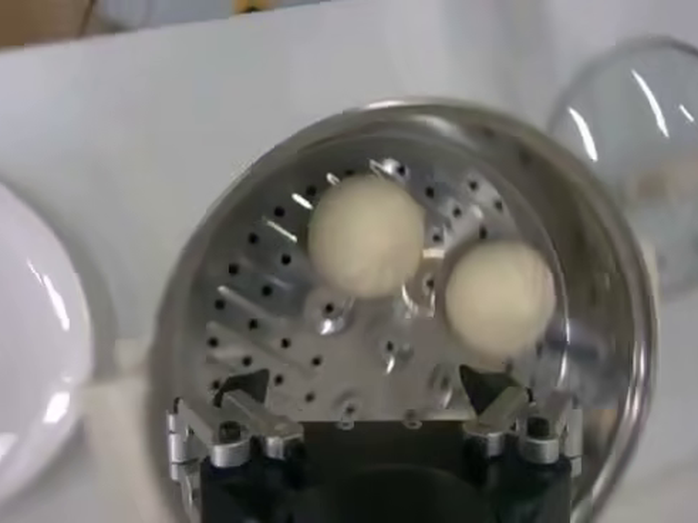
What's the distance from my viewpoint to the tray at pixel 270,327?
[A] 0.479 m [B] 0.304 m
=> B
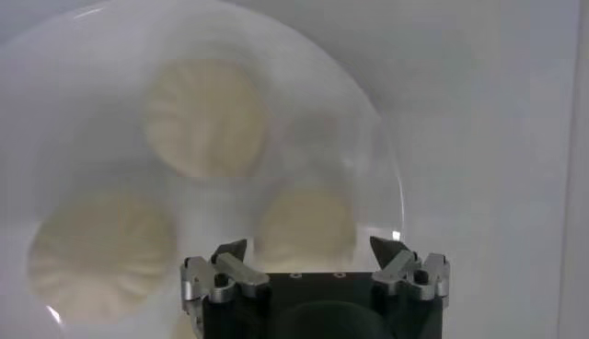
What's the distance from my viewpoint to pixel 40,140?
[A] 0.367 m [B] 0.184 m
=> B
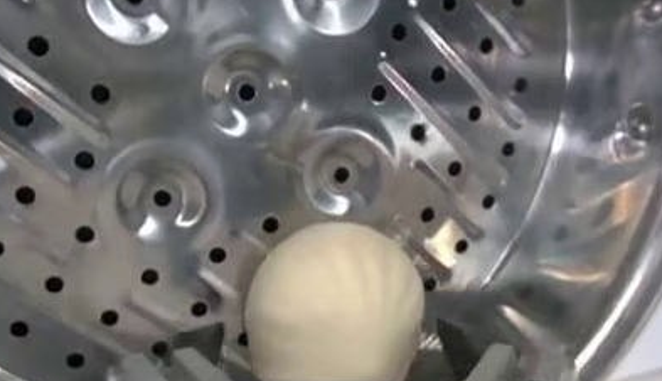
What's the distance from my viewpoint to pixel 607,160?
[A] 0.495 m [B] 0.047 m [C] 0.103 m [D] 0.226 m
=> D
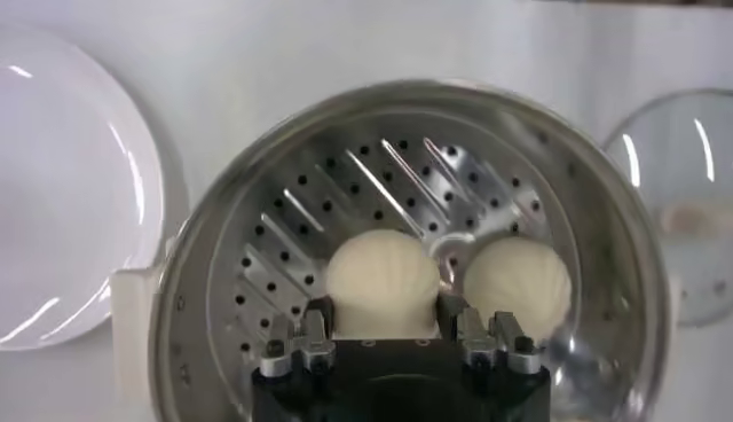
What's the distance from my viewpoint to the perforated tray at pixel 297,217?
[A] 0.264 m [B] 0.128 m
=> A
